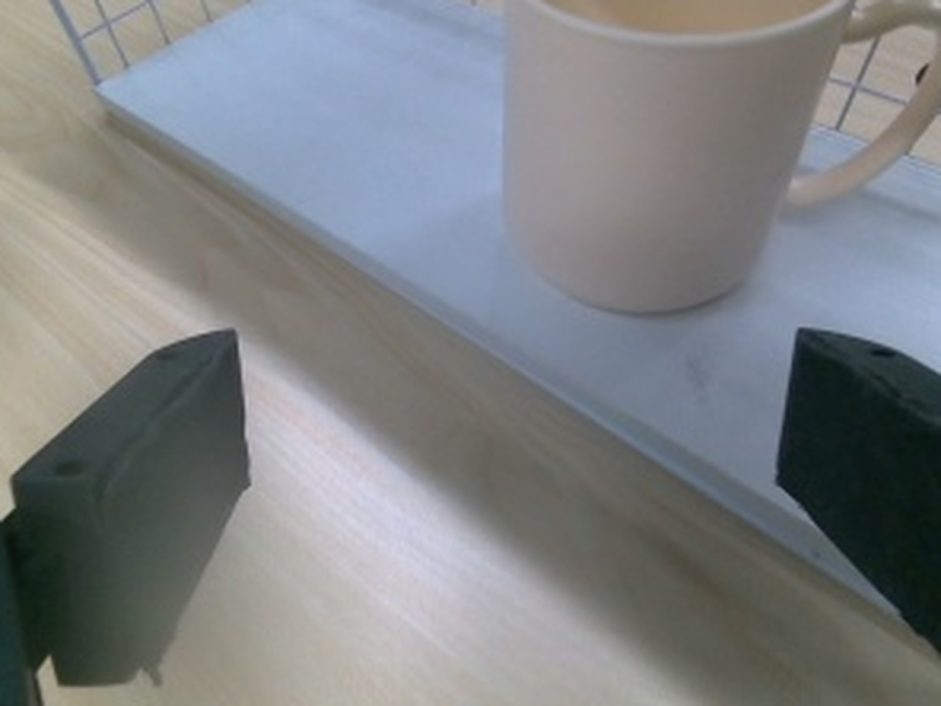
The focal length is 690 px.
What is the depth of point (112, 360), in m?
0.24
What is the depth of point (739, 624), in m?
0.17
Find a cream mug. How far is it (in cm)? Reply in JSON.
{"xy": [710, 71], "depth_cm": 14.3}
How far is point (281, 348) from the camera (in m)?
0.23
